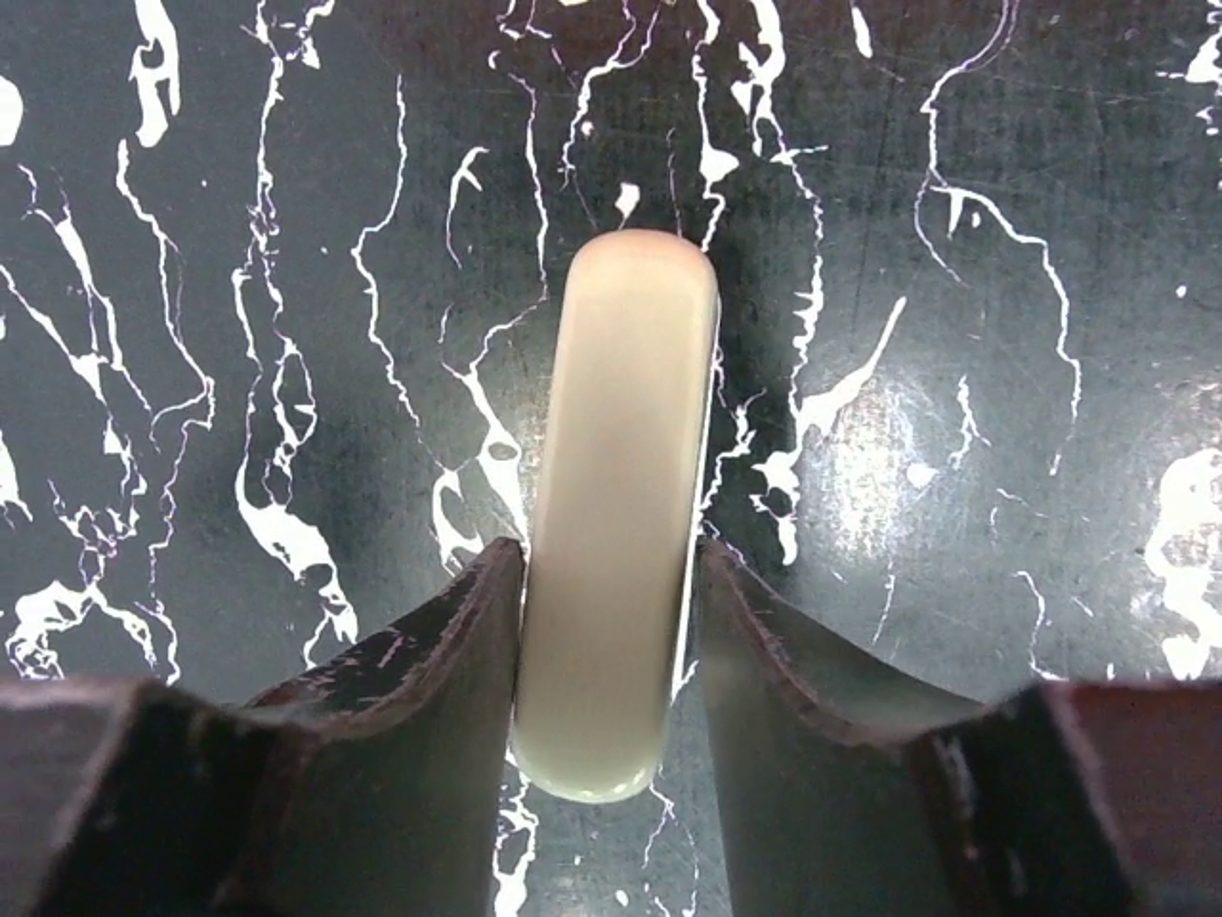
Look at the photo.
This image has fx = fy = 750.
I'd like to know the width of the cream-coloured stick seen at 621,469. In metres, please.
A gripper closing on the cream-coloured stick seen at 621,469 needs an opening of about 0.028 metres.
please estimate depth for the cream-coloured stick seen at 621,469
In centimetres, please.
The z-distance from the camera to the cream-coloured stick seen at 621,469 is 13.3 centimetres.
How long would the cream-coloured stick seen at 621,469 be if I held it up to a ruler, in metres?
The longest measurement of the cream-coloured stick seen at 621,469 is around 0.102 metres.
